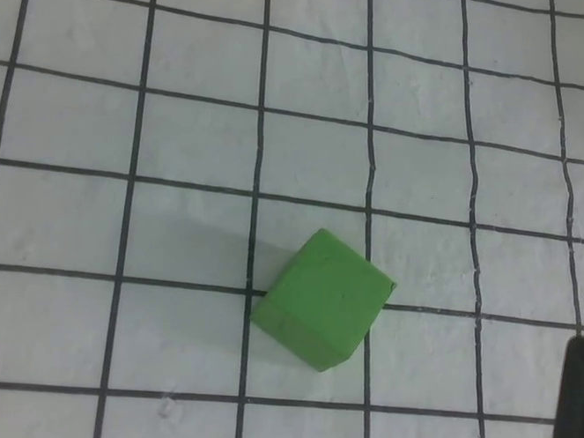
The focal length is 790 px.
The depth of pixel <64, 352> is 28.3 centimeters.
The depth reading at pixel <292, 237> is 31.9 centimeters.
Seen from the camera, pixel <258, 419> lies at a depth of 29.3 centimeters.
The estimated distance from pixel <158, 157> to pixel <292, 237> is 6.2 centimeters.
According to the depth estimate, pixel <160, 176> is 31.3 centimeters from the camera.
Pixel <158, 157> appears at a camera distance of 31.6 centimeters.
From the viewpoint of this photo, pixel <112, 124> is 31.5 centimeters away.
